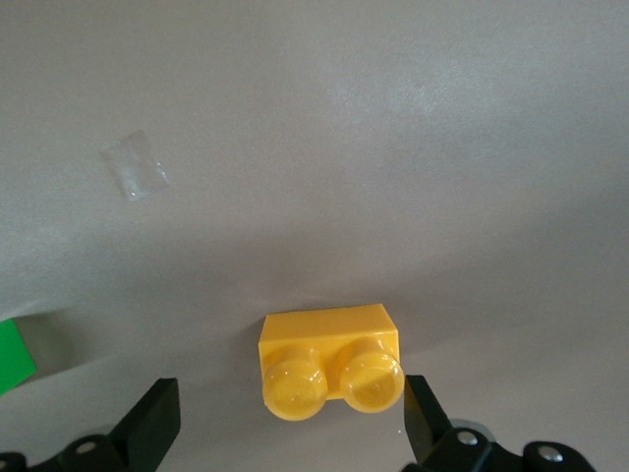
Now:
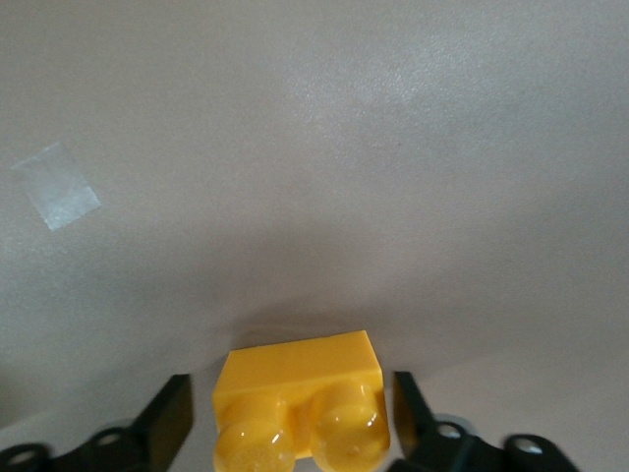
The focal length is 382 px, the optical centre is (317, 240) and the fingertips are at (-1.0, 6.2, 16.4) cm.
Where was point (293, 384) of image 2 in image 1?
[324, 337]
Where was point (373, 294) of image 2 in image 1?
[390, 273]
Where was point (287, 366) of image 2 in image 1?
[318, 325]
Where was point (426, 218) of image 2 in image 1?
[438, 212]
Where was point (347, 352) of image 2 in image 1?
[367, 317]
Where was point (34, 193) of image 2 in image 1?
[116, 171]
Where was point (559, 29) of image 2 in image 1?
[558, 61]
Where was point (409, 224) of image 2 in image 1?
[424, 216]
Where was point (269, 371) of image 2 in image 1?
[303, 328]
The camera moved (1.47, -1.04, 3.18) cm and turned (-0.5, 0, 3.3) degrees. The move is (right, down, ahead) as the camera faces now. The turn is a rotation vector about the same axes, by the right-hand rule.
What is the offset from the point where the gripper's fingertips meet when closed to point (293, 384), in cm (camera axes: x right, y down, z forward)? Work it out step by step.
Match in image 1: (324, 337)
Lens distortion: small
With the camera's turn undone = (324, 337) rotated by (0.5, 0, -3.3) degrees = (329, 333)
Disparity in y = 333 - 384 = -51 px
Pixels from centre = 333 - 240 = 93 px
Depth = (focal length * move down - pixels from centre * move ahead) / disparity = (382 * (-1.04) - 93 * 3.18) / (-51) = (-397.28 - 295.74) / (-51) = -693.02 / (-51) = 13.6 cm
Right of the camera = (x - centre x) * depth / focal length = (293 - 317) * 13.6 / 382 = -0.9 cm
Down from the camera = (y - centre y) * depth / focal length = (384 - 240) * 13.6 / 382 = 5.1 cm
From the fingertips = (right, down, depth) - fingertips = (-0.9, 5.1, 13.6) - (-1.0, 6.2, 16.4) = (0.1, -1.1, -2.8) cm
Would closing now pinch that exact spot? maybe
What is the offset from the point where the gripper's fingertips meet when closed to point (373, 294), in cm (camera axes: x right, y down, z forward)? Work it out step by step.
Match in image 1: (390, 273)
Lens distortion: small
With the camera's turn undone = (390, 273) rotated by (0.5, 0, -3.3) degrees = (392, 265)
Disparity in y = 265 - 294 = -29 px
Pixels from centre = 265 - 240 = 25 px
Depth = (focal length * move down - pixels from centre * move ahead) / disparity = (382 * (-1.04) - 25 * 3.18) / (-29) = (-397.28 - 79.5) / (-29) = -476.78 / (-29) = 16.4 cm
Right of the camera = (x - centre x) * depth / focal length = (373 - 317) * 16.4 / 382 = 2.4 cm
Down from the camera = (y - centre y) * depth / focal length = (294 - 240) * 16.4 / 382 = 2.3 cm
From the fingertips = (right, down, depth) - fingertips = (2.4, 2.3, 16.4) - (-1.0, 6.2, 16.4) = (3.4, -3.9, 0.0) cm
Would closing now pinch that exact spot? no
